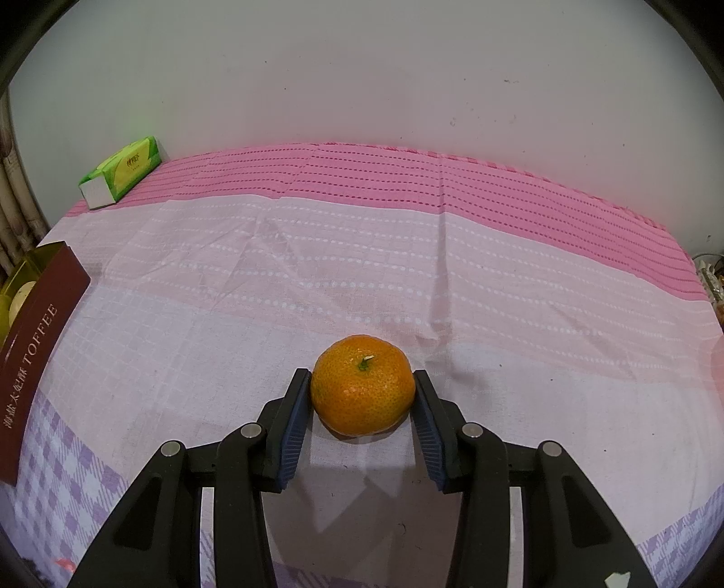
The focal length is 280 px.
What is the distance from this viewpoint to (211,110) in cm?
28.3

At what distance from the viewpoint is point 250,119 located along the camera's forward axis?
29.4 cm

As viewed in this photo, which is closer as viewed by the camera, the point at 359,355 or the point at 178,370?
the point at 359,355

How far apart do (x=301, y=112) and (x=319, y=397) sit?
34.2cm

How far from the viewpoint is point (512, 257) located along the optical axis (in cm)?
18.1

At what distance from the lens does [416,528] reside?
8.2 centimetres

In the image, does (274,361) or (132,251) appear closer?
(274,361)

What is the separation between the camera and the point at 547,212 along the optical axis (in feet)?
0.747

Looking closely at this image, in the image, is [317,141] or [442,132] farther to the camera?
[317,141]

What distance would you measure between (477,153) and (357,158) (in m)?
0.149

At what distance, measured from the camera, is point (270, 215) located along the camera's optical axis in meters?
0.211

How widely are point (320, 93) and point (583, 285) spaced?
34.3 cm

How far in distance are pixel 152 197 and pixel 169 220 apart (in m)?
0.100

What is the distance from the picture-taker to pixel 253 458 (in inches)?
2.65

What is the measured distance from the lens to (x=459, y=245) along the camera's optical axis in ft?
0.606

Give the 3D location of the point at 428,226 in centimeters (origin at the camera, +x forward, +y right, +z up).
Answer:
(19.9, 5.1, 6.1)

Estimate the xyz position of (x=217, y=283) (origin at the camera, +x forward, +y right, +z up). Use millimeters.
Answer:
(164, -93, 16)

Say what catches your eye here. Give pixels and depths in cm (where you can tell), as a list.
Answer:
- tissue pack (122, 174)
- mandarin (362, 385): 9.4 cm
